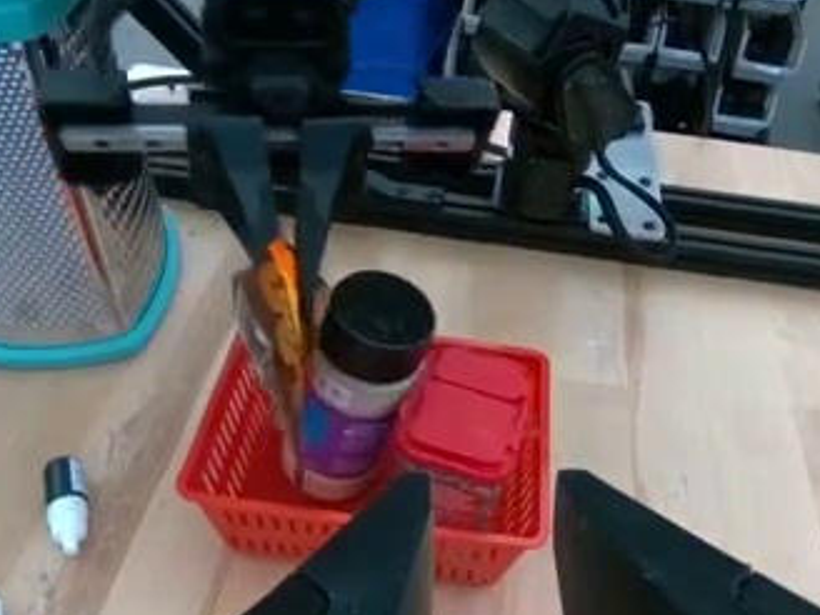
(1) Between saying the flat brown-and-orange packet @ (273, 308) is on the photo's right and saying it is on the photo's left, which is the mistake, the second or the first?
Solution: the first
(2) Which side of the flat brown-and-orange packet @ (273, 308) do I put my fingers on to slide it farther from the gripper, right or left, in the camera view?
Solution: right
